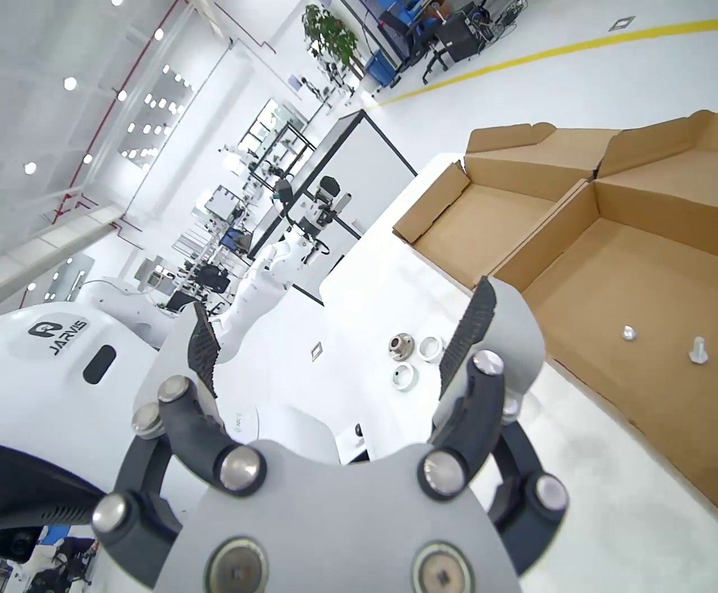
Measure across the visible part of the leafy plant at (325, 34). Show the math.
True size ~ 73.6 cm
Edge pixels: (303, 27), (356, 45)
Size in the image = sqrt((356 - 303)**2 + (45 - 27)**2) = 56 px
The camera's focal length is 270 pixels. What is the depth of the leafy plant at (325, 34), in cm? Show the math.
Distance = focal length * true size / size in the image = 270 * 73.6 / 56 = 354.9 cm
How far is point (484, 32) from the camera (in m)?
2.736
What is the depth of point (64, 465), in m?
0.263
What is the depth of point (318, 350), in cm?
205.1
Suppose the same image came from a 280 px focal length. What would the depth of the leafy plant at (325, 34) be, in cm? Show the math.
Distance = focal length * true size / size in the image = 280 * 73.6 / 56 = 368.0 cm
